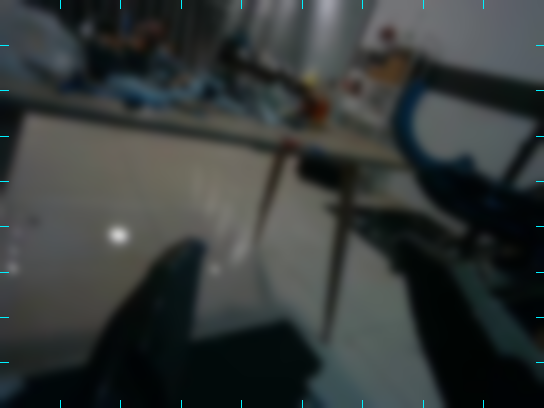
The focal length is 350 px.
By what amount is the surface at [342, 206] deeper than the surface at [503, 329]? 106.5 centimetres
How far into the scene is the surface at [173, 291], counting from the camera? 8.4 centimetres
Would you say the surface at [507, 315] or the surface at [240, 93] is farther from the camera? the surface at [240, 93]
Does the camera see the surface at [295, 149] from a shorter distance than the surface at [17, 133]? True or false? false
